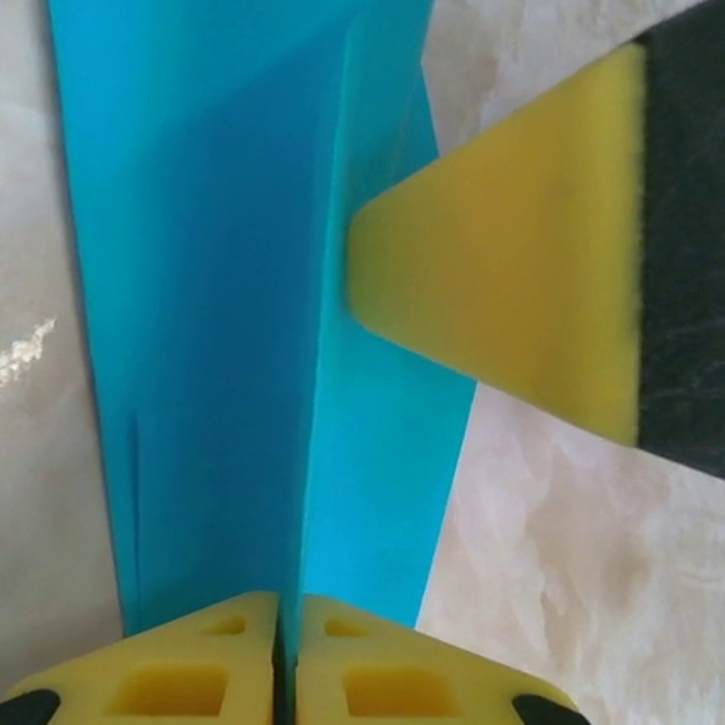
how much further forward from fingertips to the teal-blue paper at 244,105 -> 0.052 meters
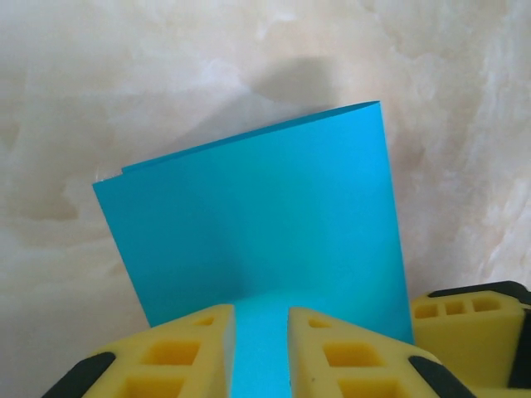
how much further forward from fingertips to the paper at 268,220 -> 0.010 meters
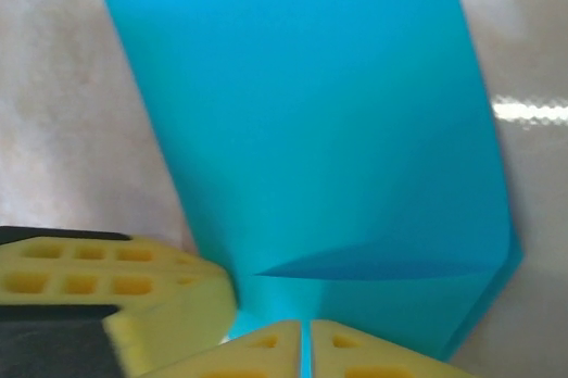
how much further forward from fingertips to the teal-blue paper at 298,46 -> 0.031 meters
